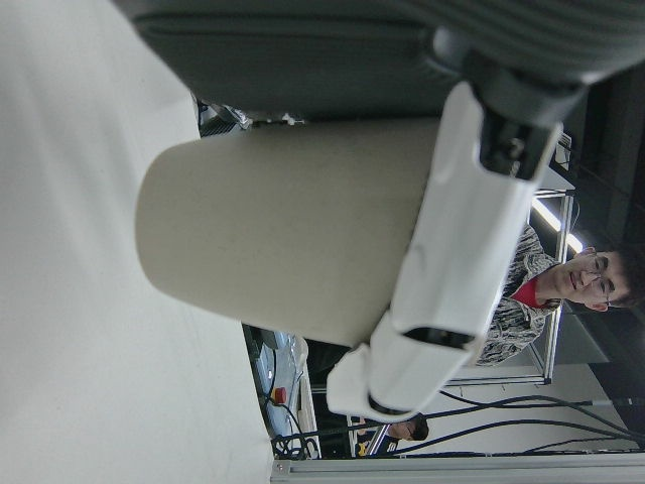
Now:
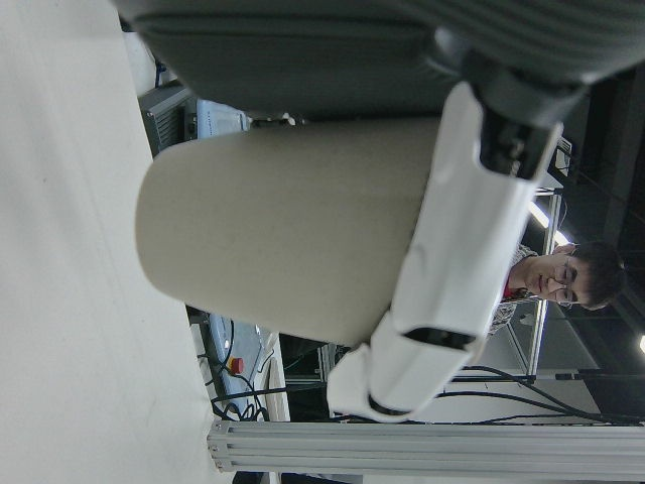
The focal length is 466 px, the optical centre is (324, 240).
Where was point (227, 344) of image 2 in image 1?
[270, 374]
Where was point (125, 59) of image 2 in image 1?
[193, 119]
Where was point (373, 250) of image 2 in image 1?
moved
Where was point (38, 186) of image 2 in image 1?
[139, 265]
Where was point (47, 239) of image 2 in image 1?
[148, 317]
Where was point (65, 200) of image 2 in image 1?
hidden
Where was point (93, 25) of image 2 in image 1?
[168, 92]
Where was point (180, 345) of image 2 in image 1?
[246, 392]
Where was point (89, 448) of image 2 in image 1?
out of view
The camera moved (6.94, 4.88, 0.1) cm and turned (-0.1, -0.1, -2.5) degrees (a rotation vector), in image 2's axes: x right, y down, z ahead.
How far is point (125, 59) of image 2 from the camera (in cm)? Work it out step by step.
Match in image 1: (193, 119)
Lens distortion: small
Without the rotation = (193, 119) rotated by (0.1, 0.1, 2.5) degrees = (199, 113)
Disparity in x = 199 - 125 = 74 px
Pixels from centre = 199 - 324 = -125 px
Depth = (focal length · move right - pixels from centre · move ahead) / disparity = (466 · 6.94 - (-125) · 0.1) / 74 = (3234.04 - (-12.5)) / 74 = 3246.54 / 74 = 43.9 cm
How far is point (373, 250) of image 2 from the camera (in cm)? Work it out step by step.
Match in image 1: it moved, so can't triangulate
Estimated depth ≈ 10.1 cm
